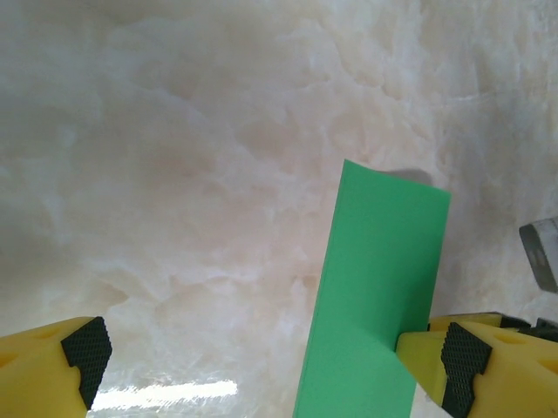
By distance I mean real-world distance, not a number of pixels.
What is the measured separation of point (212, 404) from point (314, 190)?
111 millimetres

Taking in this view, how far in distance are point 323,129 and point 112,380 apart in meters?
0.14

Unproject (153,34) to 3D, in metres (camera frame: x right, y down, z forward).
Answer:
(-0.043, -0.064, 0.123)

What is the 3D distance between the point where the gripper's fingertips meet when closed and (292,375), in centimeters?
9.9

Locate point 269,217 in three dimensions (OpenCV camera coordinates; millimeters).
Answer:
(-2, 2, 160)

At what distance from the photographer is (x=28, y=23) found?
10.2 centimetres

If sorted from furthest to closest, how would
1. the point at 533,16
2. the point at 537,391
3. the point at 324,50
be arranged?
the point at 533,16 > the point at 324,50 > the point at 537,391

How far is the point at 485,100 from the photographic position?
0.911 feet

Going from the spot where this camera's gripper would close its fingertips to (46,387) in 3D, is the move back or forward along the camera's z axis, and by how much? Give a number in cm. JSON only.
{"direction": "back", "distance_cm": 2.2}

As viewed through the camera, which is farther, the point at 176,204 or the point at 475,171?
the point at 475,171

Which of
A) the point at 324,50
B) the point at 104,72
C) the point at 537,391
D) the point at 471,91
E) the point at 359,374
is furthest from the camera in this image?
the point at 471,91

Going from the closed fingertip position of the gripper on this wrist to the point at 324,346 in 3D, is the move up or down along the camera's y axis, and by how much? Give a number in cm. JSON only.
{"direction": "down", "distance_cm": 4.0}

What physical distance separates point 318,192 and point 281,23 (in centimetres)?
8.1

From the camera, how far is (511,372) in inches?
2.74

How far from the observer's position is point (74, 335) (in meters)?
0.08

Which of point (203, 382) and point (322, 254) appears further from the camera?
point (322, 254)

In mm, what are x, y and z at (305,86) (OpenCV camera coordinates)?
(16, -61, 166)

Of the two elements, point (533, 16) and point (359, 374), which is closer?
point (359, 374)

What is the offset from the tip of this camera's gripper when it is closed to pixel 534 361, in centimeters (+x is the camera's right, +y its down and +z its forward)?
(5.2, -0.4, -2.5)

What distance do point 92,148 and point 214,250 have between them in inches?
2.37

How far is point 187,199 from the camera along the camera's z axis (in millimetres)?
136

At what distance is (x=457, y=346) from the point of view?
3.51 inches

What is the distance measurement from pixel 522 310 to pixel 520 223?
4.05 inches

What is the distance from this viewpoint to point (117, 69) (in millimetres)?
117

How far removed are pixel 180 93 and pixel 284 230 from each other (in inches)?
3.02

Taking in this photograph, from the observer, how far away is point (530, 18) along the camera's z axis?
1.033 ft

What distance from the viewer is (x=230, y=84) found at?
14.3 cm
